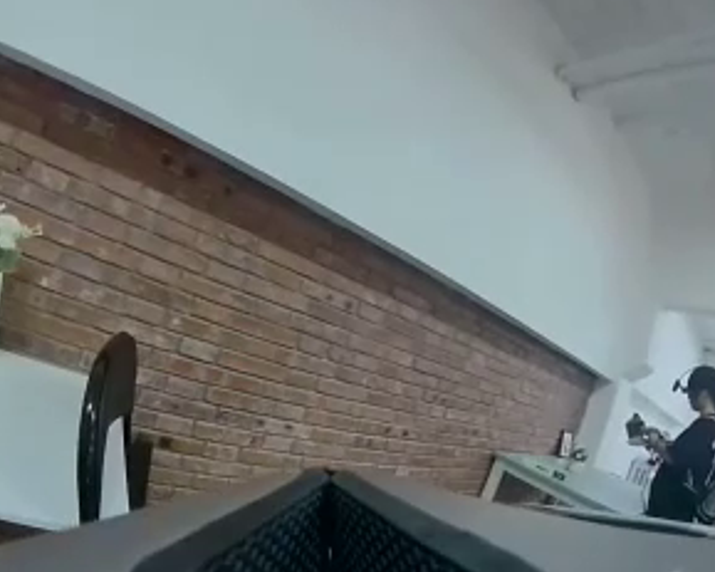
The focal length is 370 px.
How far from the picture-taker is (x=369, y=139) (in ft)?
3.633

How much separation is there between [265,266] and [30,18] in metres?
0.897

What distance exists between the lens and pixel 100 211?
82.5 centimetres

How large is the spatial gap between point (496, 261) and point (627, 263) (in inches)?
71.32

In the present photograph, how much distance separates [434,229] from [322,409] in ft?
2.465

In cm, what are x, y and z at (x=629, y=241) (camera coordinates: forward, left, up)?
(254.8, -210.6, 34.4)

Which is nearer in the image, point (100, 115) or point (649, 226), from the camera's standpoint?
point (100, 115)

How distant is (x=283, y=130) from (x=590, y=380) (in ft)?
9.677

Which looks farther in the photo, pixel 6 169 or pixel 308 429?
pixel 308 429

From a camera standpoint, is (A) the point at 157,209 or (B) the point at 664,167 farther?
(B) the point at 664,167

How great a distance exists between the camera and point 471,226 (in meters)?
1.415

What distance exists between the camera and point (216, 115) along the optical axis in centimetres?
83.9

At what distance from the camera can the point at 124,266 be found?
875 millimetres

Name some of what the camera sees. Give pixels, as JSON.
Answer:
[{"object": "person", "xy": [701, 439]}, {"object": "chair", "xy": [112, 424]}]

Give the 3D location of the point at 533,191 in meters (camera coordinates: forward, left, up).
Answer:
(1.659, -0.831, 0.443)

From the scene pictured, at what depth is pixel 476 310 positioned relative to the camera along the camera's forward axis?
170.8 centimetres

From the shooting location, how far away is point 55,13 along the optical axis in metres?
0.581

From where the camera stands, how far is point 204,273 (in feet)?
3.282
